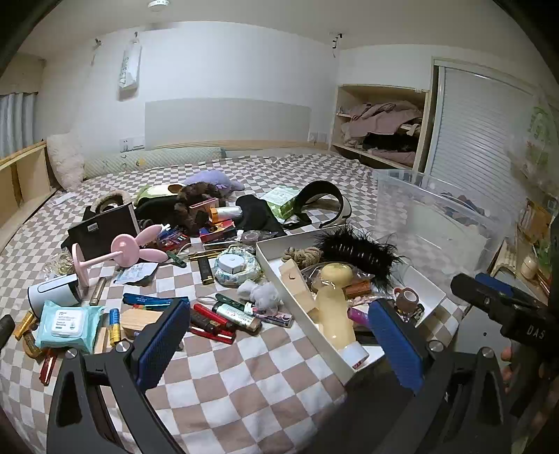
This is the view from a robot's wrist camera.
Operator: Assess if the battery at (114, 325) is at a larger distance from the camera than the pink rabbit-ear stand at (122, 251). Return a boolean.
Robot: false
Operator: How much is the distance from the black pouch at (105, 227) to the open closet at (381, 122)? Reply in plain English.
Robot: distance from the black pouch at (105, 227) to the open closet at (381, 122) is roughly 59.3 inches
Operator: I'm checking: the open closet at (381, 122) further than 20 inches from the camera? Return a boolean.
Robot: true
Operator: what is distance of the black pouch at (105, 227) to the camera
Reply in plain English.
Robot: From where the picture was taken, the black pouch at (105, 227) is about 15.1 inches away.
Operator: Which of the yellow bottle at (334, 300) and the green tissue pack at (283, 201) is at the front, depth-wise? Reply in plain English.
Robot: Depth-wise, of the yellow bottle at (334, 300) and the green tissue pack at (283, 201), the nearer is the yellow bottle.
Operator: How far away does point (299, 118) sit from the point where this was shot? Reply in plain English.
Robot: The estimated depth of point (299, 118) from the camera is 55.3 inches.
